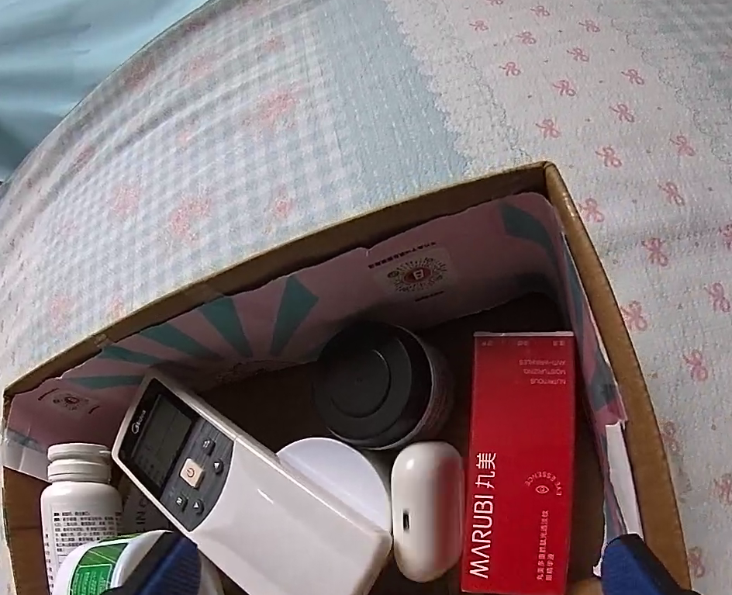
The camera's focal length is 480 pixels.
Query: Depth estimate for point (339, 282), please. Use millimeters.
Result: 182 mm
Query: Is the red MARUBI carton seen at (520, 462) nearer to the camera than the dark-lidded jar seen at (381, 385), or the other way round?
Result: the red MARUBI carton
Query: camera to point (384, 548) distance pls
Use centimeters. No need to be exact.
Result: 16 cm
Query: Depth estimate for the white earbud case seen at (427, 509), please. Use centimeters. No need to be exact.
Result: 17 cm
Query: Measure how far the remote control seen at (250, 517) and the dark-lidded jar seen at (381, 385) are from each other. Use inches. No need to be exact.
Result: 3 in
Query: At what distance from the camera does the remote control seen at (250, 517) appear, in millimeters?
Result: 176 mm
